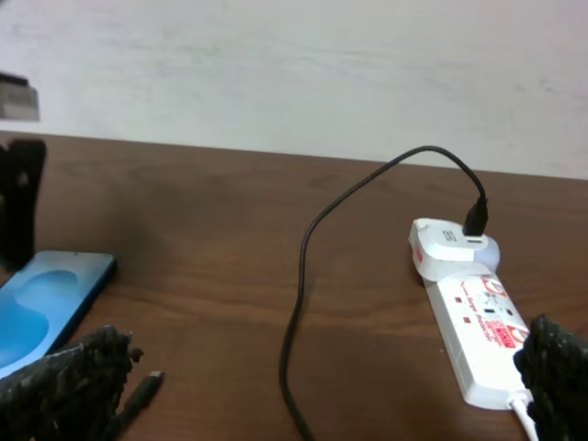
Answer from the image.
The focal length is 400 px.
<question>Along the gripper's forward direction, how far do the fingertips have left to the white adapter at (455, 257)? (Unit: inches) Leave out the unit.</question>
<answer>8.9</answer>
<question>Does the phone lie closer than 20 in to the tips of the claw?</question>
<answer>yes</answer>
<question>Give me the side offset to the white adapter, measured from the fingertips. (Unit: inches)</question>
<answer>4.7 right</answer>
